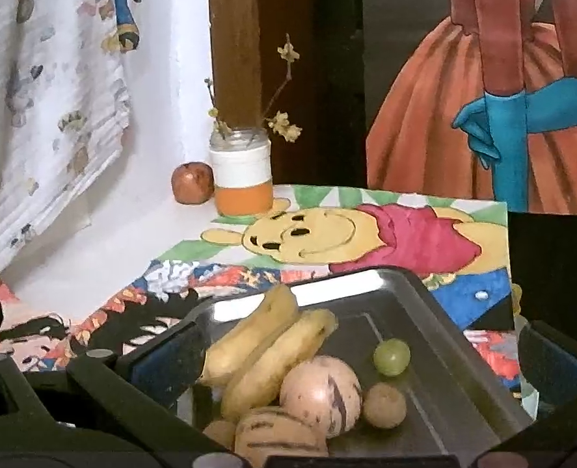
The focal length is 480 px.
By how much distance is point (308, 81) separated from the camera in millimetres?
839

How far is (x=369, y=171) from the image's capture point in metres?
0.900

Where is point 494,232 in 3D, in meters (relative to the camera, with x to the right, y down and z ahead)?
(0.244, 0.000, 0.542)

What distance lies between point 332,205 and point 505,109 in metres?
0.374

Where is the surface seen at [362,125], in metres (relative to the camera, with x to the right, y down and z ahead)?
(0.134, -0.198, 0.868)

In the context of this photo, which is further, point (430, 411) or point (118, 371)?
point (430, 411)

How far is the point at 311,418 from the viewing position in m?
0.263

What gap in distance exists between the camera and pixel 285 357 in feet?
0.977

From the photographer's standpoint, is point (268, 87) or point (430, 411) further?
point (268, 87)

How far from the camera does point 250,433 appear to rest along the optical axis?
0.229 m

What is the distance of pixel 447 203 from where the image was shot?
2.051 ft

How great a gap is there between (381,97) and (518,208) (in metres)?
0.325

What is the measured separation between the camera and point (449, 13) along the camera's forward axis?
0.730 m

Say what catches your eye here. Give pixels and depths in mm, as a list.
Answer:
- worktop (96, 260): 549 mm
- orange dress (524, 53): 706 mm
- rectangular shiny metal tray (419, 286): 396 mm
- small reddish-brown round fruit (192, 181): 690 mm
- green grape (390, 356): 318 mm
- small tan round fruit (384, 405): 274 mm

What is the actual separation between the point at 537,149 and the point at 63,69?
745 millimetres

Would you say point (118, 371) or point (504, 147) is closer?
point (118, 371)

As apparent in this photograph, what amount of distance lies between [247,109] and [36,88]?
0.317 m

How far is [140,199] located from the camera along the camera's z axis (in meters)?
0.684
